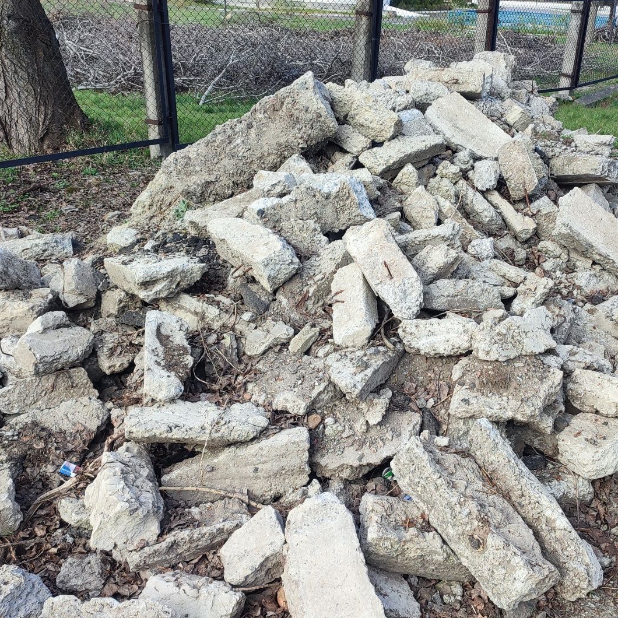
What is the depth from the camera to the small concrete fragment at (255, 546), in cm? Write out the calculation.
Edge pixels: (263, 507), (263, 584)
True span parallel to the image plane ≈ 32.8 cm
Span in pixels = 584 - 507 = 77 px
Focal length ≈ 750 px
Depth = focal length × true span / span in pixels = 750 × 32.8 / 77 = 319.5 cm
